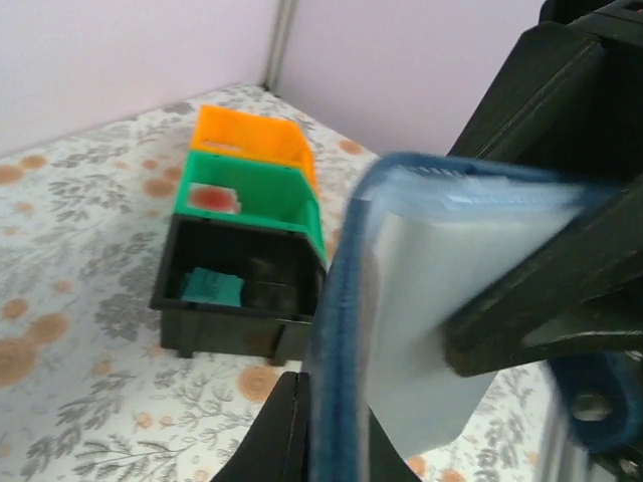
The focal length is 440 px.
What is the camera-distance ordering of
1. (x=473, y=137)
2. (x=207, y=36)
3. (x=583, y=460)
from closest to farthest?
1. (x=473, y=137)
2. (x=583, y=460)
3. (x=207, y=36)

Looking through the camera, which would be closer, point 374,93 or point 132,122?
point 132,122

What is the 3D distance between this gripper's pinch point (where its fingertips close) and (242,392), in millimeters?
336

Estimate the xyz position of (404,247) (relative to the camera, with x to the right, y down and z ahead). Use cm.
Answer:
(1.6, 0.1, 8.2)

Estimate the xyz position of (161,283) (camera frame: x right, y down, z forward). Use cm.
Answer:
(-13.8, 3.7, 37.1)

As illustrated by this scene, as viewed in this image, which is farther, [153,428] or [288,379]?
[153,428]

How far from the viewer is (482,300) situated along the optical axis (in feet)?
0.308

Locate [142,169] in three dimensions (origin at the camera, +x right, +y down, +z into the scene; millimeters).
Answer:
(-249, -99, 594)

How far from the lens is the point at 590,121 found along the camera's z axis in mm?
126

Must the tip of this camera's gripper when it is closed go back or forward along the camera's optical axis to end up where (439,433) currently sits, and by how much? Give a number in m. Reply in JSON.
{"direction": "forward", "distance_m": 0.041}

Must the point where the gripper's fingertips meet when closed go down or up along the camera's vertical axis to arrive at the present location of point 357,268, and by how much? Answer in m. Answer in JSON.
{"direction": "up", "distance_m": 0.029}

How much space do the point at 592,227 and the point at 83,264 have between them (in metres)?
0.480

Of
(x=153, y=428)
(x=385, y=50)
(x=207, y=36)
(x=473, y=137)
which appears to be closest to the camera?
(x=473, y=137)

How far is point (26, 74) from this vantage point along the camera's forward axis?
1.670 feet

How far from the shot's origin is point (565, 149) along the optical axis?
5.01 inches

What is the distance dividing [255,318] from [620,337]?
0.984 ft

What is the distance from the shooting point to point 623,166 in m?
0.126

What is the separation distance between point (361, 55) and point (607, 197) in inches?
30.82

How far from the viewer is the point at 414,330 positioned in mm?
96

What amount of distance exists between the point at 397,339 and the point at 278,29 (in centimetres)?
88.3

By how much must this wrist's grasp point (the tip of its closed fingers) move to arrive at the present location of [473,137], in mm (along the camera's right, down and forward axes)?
(40, -61, 17)

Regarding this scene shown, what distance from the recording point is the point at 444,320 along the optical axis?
0.097 meters

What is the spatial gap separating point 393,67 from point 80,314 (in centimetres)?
64.7

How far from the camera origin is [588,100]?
4.73 inches

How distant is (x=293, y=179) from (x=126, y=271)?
0.229 metres

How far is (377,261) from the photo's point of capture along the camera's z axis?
0.270ft

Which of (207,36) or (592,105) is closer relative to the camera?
(592,105)
